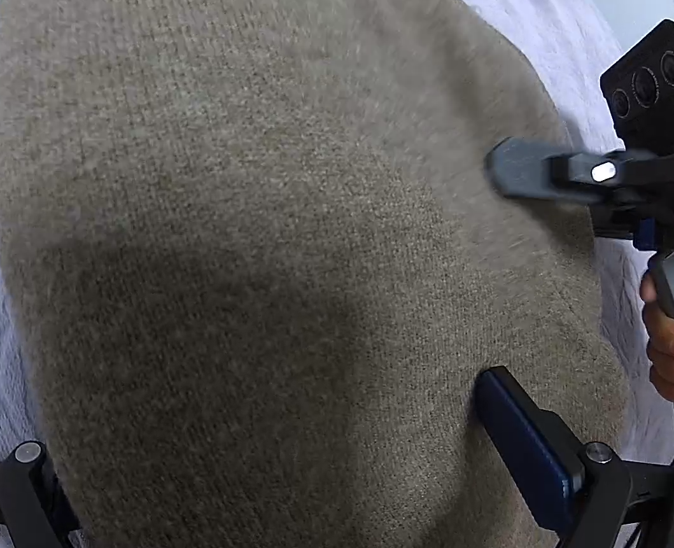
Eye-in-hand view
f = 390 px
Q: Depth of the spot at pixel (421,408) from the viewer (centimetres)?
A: roughly 10.1 cm
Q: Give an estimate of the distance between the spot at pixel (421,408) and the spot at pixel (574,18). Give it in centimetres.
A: roughly 40.9 cm
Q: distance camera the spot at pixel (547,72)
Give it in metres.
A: roughly 0.218 m
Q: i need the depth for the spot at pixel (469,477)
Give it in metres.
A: roughly 0.106 m
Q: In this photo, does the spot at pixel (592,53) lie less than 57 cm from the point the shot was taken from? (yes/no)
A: yes
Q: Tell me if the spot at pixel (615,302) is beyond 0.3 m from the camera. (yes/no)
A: no
